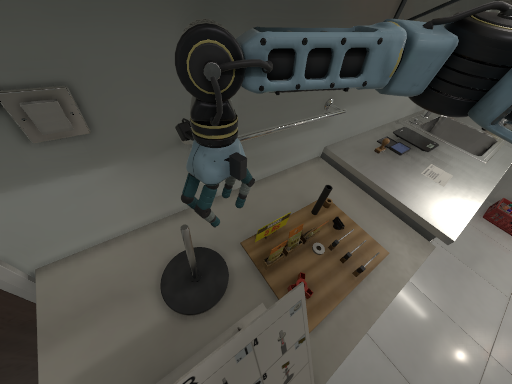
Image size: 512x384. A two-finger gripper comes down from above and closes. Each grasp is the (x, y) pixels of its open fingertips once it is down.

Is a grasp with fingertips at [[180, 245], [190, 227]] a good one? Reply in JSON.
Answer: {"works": true}

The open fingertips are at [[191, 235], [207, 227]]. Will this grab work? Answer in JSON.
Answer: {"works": false, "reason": "finger_hits_object"}

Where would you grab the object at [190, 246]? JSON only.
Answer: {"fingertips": [[176, 237], [195, 232]]}

